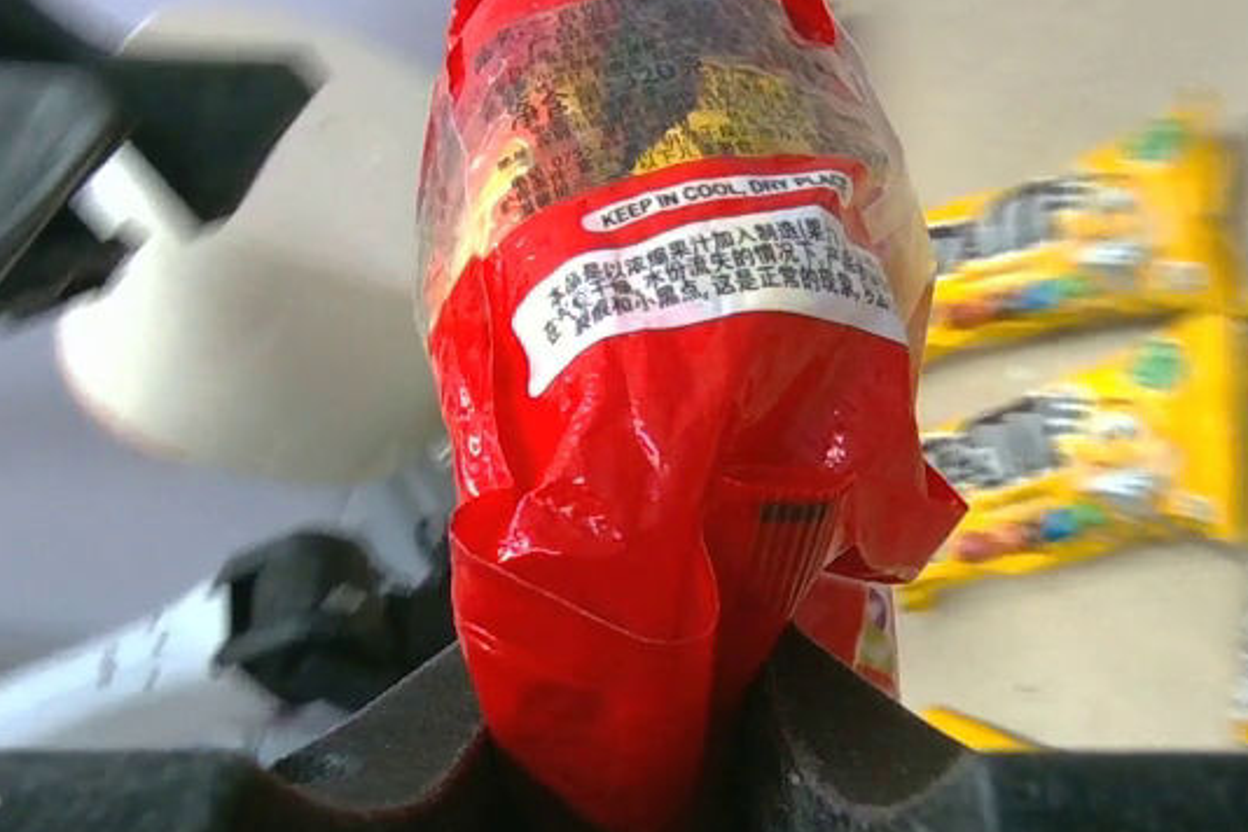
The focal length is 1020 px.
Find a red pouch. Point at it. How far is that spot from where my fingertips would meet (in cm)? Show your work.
Where the fingertips would meet: pixel (636, 569), depth: about 15.0 cm
Red pouch: pixel (681, 248), depth: about 9.5 cm
Forward = object depth - fingertip depth = 9.5 - 15.0 = -5.5 cm
Right of the fingertips: about 0.5 cm
Down from the fingertips: about -3.5 cm
Straight-line distance = sqrt(forward^2 + right^2 + down^2) = sqrt((-5.5)^2 + 0.5^2 + (-3.5)^2) = 6.5 cm
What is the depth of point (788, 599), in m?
0.095
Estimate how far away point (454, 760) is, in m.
0.075
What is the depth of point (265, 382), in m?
0.532
